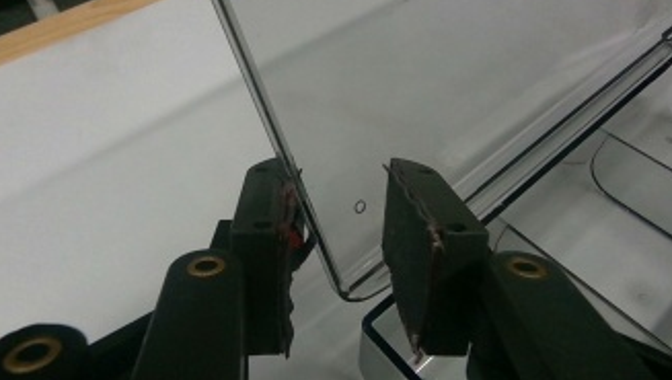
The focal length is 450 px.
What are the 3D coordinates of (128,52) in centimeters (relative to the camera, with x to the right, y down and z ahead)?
(-11.4, -7.6, 23.5)

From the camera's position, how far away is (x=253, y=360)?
0.142 m

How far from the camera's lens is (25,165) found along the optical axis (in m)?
0.187

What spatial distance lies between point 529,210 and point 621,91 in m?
0.050

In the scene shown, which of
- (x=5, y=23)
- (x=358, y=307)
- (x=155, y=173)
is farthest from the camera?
(x=5, y=23)

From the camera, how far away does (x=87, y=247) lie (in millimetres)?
164

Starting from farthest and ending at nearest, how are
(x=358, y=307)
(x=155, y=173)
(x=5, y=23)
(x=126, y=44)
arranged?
1. (x=5, y=23)
2. (x=126, y=44)
3. (x=155, y=173)
4. (x=358, y=307)

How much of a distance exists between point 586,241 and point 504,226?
0.029 m

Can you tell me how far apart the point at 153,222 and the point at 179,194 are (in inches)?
0.64

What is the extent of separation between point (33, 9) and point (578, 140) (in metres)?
1.702

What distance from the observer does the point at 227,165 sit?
0.190 m

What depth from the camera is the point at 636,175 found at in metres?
0.188

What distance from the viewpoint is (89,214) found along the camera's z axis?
17.3cm

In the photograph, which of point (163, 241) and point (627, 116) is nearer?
point (163, 241)

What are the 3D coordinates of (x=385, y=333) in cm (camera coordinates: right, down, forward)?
(1.1, 3.3, 10.3)

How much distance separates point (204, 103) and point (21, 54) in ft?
0.427

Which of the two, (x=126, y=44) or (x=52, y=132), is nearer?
(x=52, y=132)

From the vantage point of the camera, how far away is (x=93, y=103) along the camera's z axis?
211 millimetres

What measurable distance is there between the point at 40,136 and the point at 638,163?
0.861ft

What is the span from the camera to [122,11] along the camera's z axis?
0.887ft

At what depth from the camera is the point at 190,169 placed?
188 mm

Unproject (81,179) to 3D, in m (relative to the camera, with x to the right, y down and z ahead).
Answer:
(-0.110, -0.004, 0.184)

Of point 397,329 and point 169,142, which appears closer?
point 397,329
